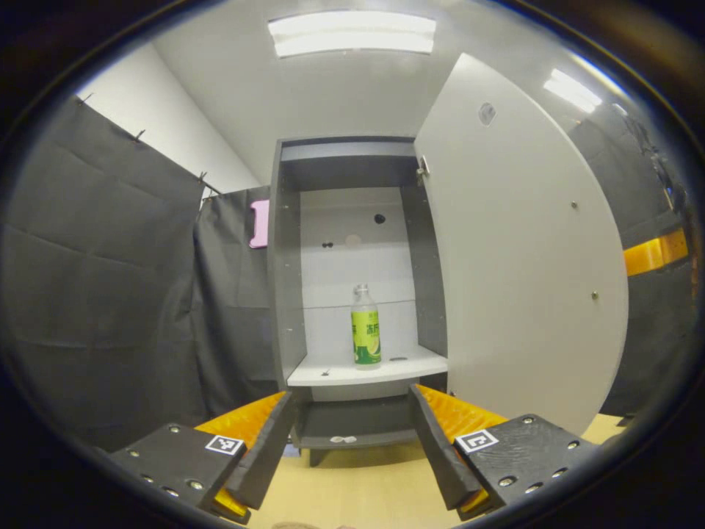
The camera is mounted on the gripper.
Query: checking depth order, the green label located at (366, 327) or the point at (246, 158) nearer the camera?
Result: The green label located at (366, 327) is closer.
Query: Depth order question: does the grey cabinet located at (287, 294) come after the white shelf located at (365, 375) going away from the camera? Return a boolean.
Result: true
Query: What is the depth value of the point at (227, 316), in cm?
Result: About 102.1 cm from the camera.
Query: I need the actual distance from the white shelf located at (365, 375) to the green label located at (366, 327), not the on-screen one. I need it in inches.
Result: Close to 4.9 in.
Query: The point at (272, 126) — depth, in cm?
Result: I'd estimate 214.7 cm.
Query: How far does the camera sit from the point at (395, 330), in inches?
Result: Approximately 28.7 in.
